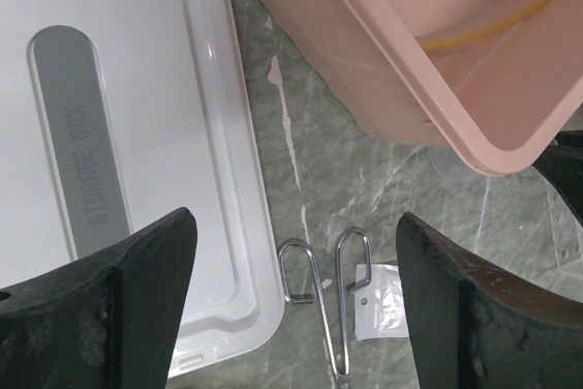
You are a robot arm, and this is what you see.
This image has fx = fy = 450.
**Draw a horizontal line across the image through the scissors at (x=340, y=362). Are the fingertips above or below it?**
Above

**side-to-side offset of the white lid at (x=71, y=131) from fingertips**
Left: 14.0 centimeters

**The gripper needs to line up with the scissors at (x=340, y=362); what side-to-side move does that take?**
Right: 2.8 centimeters

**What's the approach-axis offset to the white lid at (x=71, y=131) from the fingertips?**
Approx. 10.2 centimeters

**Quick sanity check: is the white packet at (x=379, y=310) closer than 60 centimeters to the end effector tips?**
Yes

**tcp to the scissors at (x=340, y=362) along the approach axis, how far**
Approx. 2.1 centimeters

